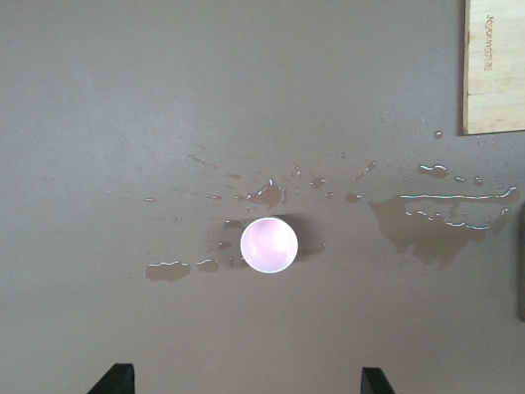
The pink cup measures 77 millimetres across.
